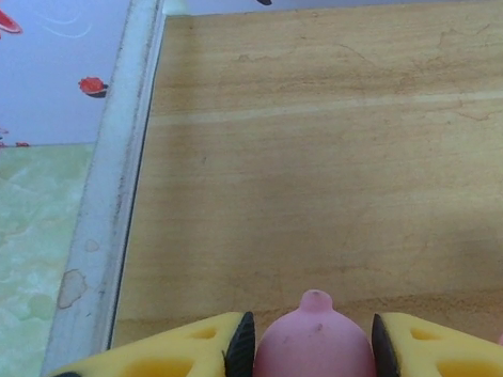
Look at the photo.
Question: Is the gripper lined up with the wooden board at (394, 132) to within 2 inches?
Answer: Yes

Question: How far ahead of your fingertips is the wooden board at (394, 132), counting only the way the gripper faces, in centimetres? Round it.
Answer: 7

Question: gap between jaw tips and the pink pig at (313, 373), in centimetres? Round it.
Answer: 2

